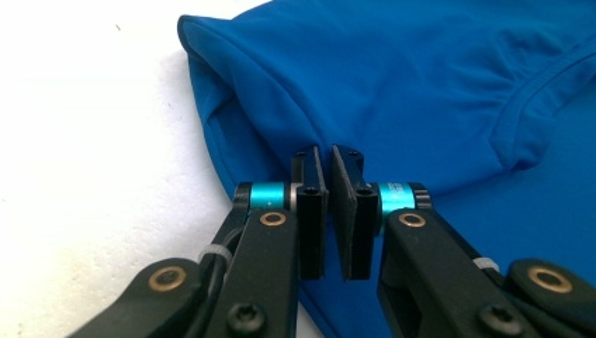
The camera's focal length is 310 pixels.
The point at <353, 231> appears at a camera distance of 82 millimeters.
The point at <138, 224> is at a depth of 112 millimeters.
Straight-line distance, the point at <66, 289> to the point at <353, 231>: 95 millimeters.
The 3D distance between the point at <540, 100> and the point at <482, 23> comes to 61 millimeters.
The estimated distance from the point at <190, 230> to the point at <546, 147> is 148 millimeters.
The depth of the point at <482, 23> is 176 millimeters.
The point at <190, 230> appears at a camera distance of 113 millimeters.
